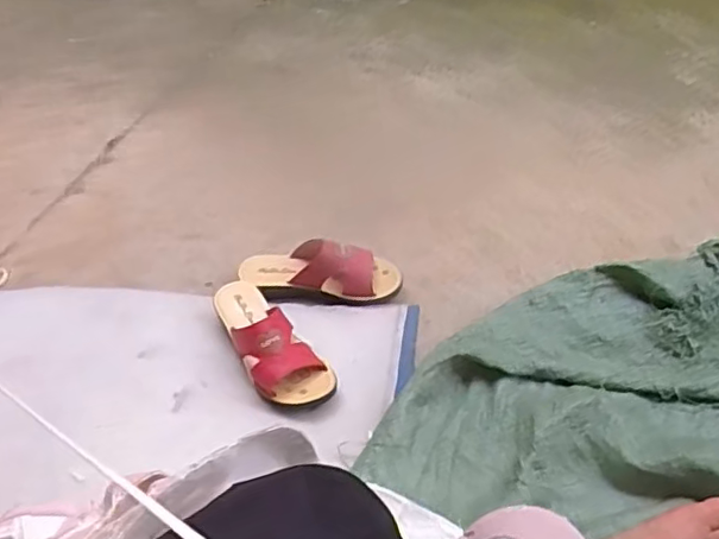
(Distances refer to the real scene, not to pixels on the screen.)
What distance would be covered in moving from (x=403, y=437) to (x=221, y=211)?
531 millimetres

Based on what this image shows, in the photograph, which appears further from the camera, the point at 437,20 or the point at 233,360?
the point at 437,20

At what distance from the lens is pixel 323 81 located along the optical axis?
1.43 m

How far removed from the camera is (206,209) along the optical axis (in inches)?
45.41

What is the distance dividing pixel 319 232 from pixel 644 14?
3.277ft

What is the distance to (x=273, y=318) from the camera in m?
0.87

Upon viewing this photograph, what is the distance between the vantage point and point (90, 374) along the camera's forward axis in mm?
940

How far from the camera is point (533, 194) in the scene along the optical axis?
1.06m

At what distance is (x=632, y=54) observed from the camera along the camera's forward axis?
1.42 m

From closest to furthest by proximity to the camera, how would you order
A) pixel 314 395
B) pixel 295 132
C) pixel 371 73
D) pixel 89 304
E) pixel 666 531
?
pixel 666 531 → pixel 314 395 → pixel 89 304 → pixel 295 132 → pixel 371 73

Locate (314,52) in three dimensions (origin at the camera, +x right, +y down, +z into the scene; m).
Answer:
(-0.098, -0.472, 1.531)

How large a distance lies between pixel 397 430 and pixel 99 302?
49.6 cm

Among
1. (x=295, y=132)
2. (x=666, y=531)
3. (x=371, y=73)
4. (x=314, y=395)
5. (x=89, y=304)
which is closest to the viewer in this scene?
(x=666, y=531)

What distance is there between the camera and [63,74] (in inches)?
59.64

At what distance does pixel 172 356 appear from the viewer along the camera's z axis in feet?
3.11

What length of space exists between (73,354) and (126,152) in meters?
0.47

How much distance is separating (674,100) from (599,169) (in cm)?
28.7

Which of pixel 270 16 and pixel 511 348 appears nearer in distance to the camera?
pixel 511 348

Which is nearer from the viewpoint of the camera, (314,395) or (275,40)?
(314,395)

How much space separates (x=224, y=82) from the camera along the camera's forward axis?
4.936ft

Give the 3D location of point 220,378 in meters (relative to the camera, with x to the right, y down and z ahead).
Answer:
(-0.181, 0.142, 0.916)

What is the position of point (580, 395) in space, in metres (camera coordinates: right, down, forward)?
(0.255, 0.146, 0.812)

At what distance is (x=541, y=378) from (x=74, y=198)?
0.82 meters
